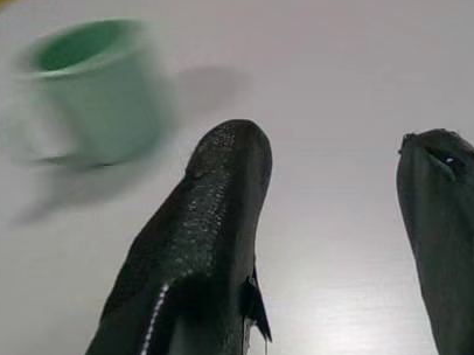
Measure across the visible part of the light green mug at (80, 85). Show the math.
Physical size ≈ 9.9 cm
Opposite edges: (69, 29), (95, 163)
Size in the image = √((95 - 69)² + (163 - 29)²) = 136 px
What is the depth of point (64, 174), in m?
0.333
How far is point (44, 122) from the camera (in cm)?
38.6
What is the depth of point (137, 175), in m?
0.324
